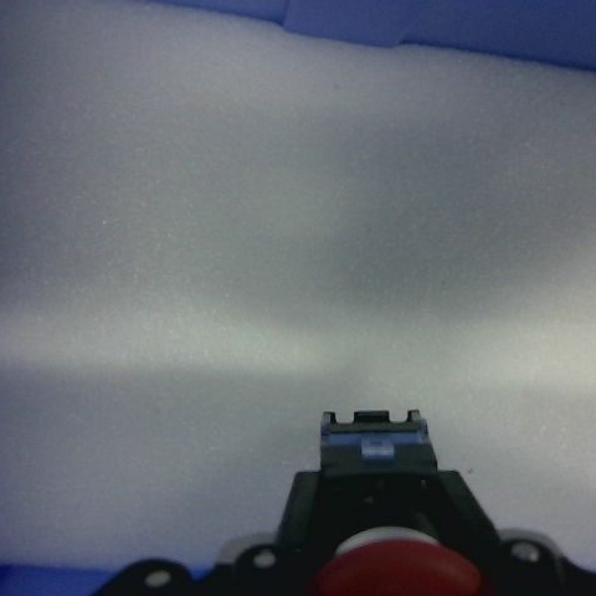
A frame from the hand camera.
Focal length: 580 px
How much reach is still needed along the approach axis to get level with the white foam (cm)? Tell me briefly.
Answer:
Roughly 2.3 cm.
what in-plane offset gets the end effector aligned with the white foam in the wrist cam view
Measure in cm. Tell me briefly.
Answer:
It needs 4.2 cm left and 7.6 cm up.
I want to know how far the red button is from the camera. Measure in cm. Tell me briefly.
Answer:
The red button sits about 10.4 cm away.
